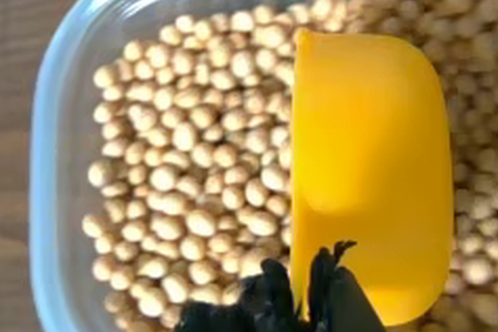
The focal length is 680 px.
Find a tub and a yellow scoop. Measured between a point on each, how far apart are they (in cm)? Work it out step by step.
Tub: pixel (72, 91), depth: about 18.8 cm
Yellow scoop: pixel (368, 167), depth: about 11.9 cm
Offset across the image: about 7.4 cm
Depth offset = 18.8 - 11.9 = 6.9 cm
Distance = sqrt(offset across the image^2 + depth offset^2) = sqrt(7.4^2 + 6.9^2) = 10.1 cm
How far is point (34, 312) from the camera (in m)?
0.262
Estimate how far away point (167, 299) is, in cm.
17.6
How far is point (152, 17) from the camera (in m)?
0.190
